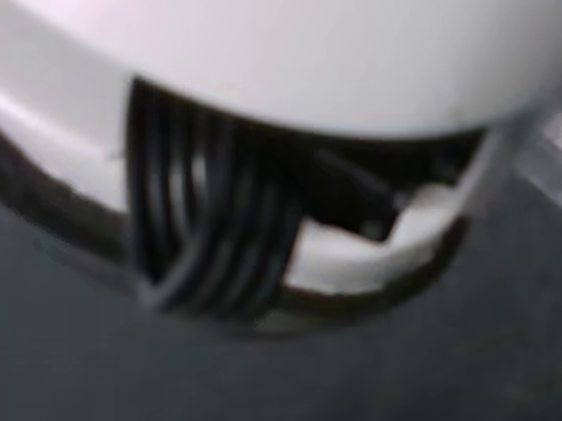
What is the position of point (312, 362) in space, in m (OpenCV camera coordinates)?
(0.006, 0.032, 0.241)

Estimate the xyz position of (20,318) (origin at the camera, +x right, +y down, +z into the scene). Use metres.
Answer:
(-0.084, 0.036, 0.388)

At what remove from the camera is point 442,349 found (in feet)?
0.694

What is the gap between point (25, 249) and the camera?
0.433 meters

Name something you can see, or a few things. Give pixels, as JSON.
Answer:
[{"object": "blurred white palm", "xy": [299, 12]}]

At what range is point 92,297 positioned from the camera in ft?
1.161

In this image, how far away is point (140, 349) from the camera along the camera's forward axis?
0.306 meters

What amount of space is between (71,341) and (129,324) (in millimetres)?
30

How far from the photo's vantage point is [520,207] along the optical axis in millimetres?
223

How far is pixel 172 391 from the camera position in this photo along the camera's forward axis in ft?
0.913

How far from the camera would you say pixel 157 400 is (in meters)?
0.280

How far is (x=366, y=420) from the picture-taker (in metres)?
0.214
